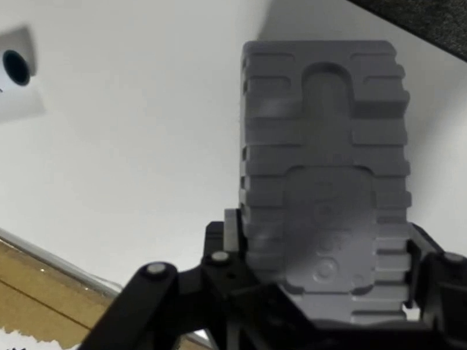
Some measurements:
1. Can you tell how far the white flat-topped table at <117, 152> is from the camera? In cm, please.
Depth: 21.4 centimeters.
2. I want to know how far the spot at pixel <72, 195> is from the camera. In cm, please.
22.4 centimeters, roughly.
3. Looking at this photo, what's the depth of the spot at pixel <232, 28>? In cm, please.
Looks like 19.0 centimeters.
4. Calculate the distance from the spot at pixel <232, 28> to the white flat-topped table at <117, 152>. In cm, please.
Close to 8.2 centimeters.
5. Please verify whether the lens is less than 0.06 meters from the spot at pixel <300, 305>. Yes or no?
No
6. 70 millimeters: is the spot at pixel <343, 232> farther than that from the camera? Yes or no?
Yes
